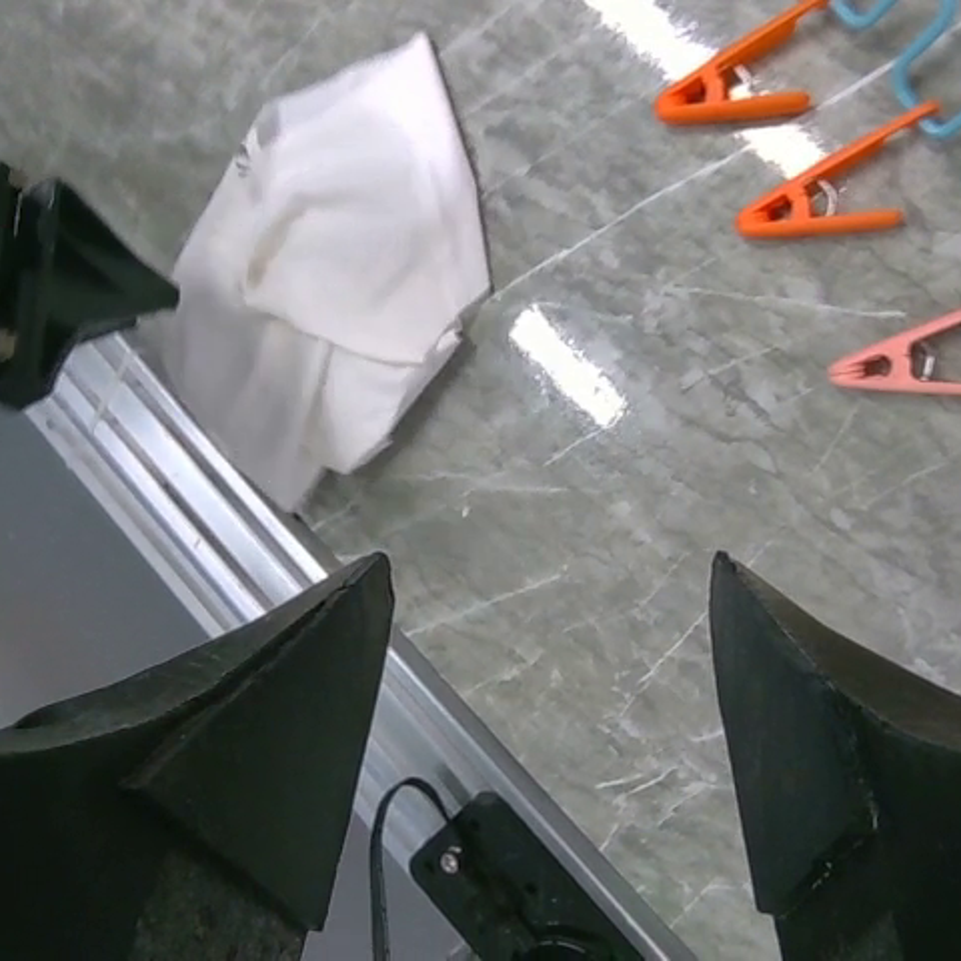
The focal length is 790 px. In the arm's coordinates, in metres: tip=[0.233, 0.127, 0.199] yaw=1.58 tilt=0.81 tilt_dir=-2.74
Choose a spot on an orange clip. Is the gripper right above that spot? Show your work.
Orange clip: pixel (885, 365)
Going straight down, the gripper lands at: (738, 462)
Offset right in the picture ~ 0.055 m
Offset up in the picture ~ 0.039 m
Picture right, in the arm's axes = (cos(yaw), sin(yaw)) = (cos(1.58), sin(1.58)) = (-0.009, 1.000)
Picture up, in the arm's axes = (-sin(yaw), cos(yaw)) = (-1.000, -0.009)
Move = offset right * picture right + offset up * picture up = 0.055 * (-0.009, 1.000) + 0.039 * (-1.000, -0.009) = (-0.039, 0.055) m
Target = tip + move = (0.233, 0.127) + (-0.039, 0.055) = (0.194, 0.182) m
Distance to move = sqrt((-0.039)**2 + 0.055**2) = 0.067 m
Lined up (within 0.02 m)? 0.067 >= 0.02, so no
